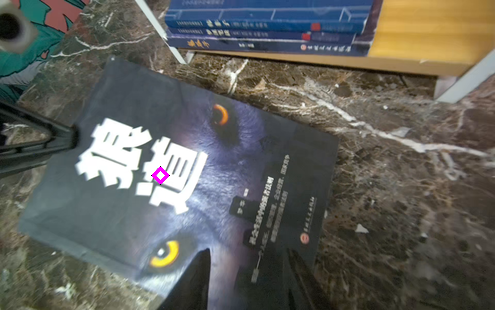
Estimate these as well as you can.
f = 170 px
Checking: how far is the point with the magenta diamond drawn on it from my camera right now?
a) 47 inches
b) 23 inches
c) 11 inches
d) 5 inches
d
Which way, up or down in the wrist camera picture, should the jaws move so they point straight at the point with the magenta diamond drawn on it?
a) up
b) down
a
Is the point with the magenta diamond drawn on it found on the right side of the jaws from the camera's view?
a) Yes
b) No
b
